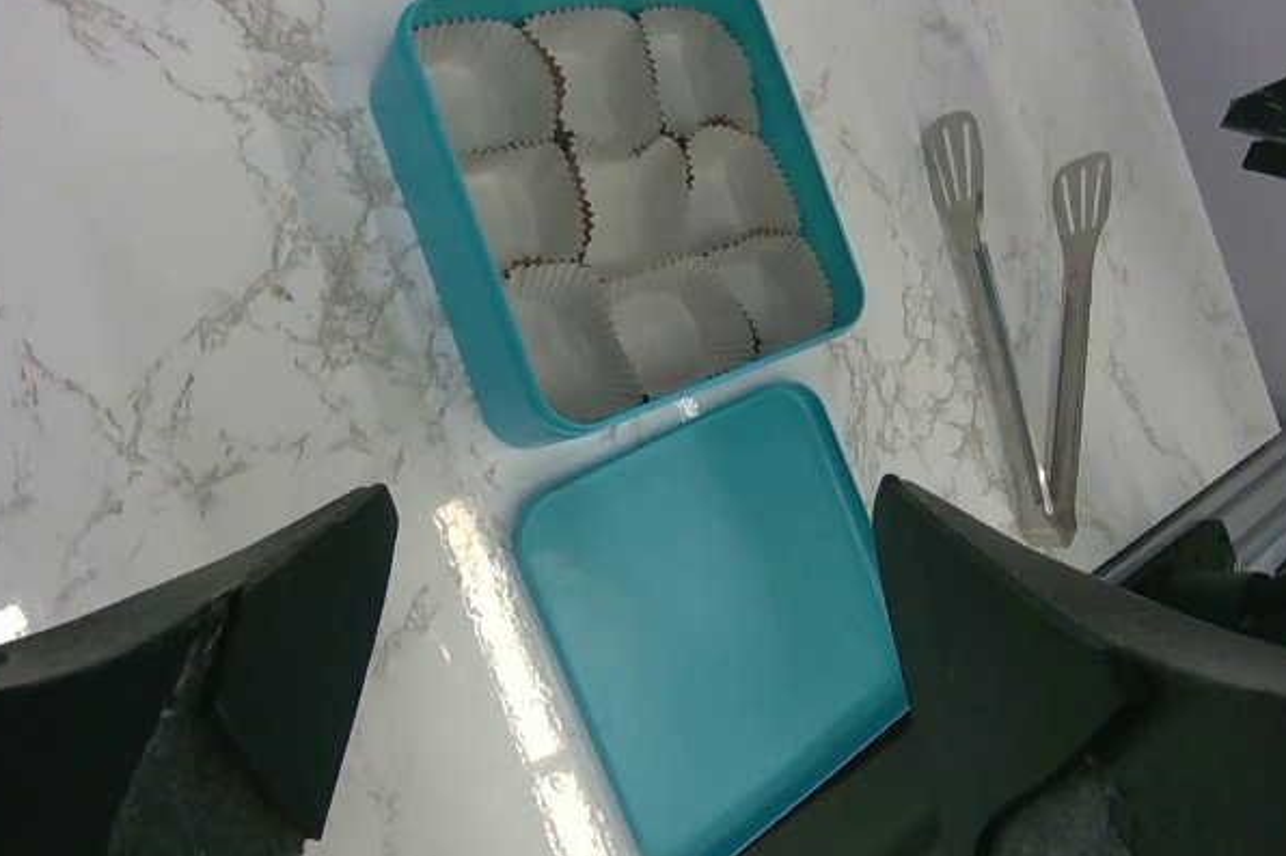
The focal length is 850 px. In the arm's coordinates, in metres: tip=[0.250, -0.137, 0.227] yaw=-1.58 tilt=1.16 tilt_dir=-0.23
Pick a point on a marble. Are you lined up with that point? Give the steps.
Marble: pixel (190, 346)
Where the gripper would land, going straight down: (384, 550)
Error right in the image ≈ -0.077 m
Error up in the image ≈ 0.074 m
Image right, in the arm's axes = (cos(yaw), sin(yaw)) = (cos(-1.58), sin(-1.58)) = (-0.009, -1.000)
Image up, in the arm's axes = (-sin(yaw), cos(yaw)) = (1.000, -0.009)
Move = error right × image right + error up × image up = -0.077 × (-0.009, -1.000) + 0.074 × (1.000, -0.009) = (0.075, 0.076) m
Goal = tip + move = (0.250, -0.137) + (0.075, 0.076) = (0.325, -0.061) m
Length of the move = √(0.075² + 0.076²) = 0.107 m
Lined up (within 0.02 m)? 0.107 ≥ 0.02, so no
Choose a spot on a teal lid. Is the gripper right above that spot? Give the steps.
Teal lid: pixel (700, 572)
Where the gripper would land, going straight down: (384, 550)
Error right in the image ≈ 0.151 m
Error up in the image ≈ -0.008 m
Image right, in the arm's axes = (cos(yaw), sin(yaw)) = (cos(-1.58), sin(-1.58)) = (-0.009, -1.000)
Image up, in the arm's axes = (-sin(yaw), cos(yaw)) = (1.000, -0.009)
Move = error right × image right + error up × image up = 0.151 × (-0.009, -1.000) + (-0.008) × (1.000, -0.009) = (-0.009, -0.151) m
Goal = tip + move = (0.250, -0.137) + (-0.009, -0.151) = (0.241, -0.288) m
Length of the move = √((-0.009)² + (-0.151)²) = 0.151 m
Lined up (within 0.02 m)? 0.151 ≥ 0.02, so no
